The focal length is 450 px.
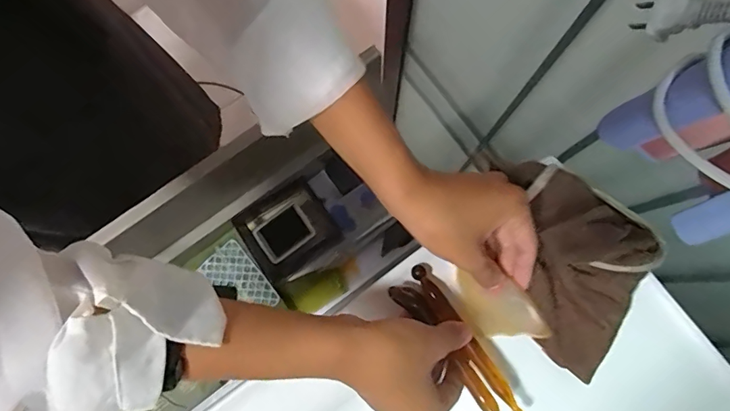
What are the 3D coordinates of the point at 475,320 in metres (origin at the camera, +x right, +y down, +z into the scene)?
(0.092, 0.096, 0.380)

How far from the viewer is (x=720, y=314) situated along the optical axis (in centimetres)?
40.5

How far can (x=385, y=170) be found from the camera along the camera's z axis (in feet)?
0.986

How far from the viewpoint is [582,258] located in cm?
36.3

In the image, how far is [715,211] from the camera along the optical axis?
0.806 ft

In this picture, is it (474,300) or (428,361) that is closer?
(428,361)

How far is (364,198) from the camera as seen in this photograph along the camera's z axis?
2.021 ft

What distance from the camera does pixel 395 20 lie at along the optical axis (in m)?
0.590

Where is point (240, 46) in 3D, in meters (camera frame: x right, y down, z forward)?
(-0.081, -0.103, 0.294)

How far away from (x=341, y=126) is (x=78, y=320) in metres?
0.183

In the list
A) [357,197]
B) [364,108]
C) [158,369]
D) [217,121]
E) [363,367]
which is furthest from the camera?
[217,121]

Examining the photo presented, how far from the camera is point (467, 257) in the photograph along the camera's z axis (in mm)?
317

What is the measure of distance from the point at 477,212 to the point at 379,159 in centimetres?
7.7

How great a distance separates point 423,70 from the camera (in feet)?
2.169

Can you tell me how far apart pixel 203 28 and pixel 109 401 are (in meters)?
0.233

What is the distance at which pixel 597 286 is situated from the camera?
0.372 metres

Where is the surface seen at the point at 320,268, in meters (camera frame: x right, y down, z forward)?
(-0.061, 0.086, 0.615)

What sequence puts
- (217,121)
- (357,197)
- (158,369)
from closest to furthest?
(158,369) → (357,197) → (217,121)

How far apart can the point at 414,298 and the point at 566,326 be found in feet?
0.429

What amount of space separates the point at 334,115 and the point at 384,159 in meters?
0.045

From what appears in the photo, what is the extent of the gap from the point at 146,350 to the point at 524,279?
0.270m

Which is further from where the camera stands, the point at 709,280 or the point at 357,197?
the point at 357,197

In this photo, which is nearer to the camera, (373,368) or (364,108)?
(373,368)
